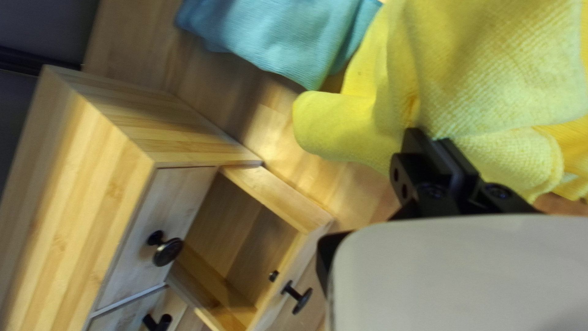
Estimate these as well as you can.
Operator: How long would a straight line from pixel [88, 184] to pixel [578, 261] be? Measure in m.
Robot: 0.332 metres
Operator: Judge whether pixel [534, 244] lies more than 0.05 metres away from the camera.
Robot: yes
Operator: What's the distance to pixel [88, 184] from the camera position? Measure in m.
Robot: 0.293 metres
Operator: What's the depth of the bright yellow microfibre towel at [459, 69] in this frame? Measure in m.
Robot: 0.120 metres
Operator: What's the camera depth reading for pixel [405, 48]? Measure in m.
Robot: 0.135 metres
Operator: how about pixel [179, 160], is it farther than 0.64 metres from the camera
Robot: no
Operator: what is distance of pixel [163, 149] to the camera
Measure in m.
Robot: 0.281 metres
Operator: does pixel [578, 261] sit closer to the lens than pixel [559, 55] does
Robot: yes
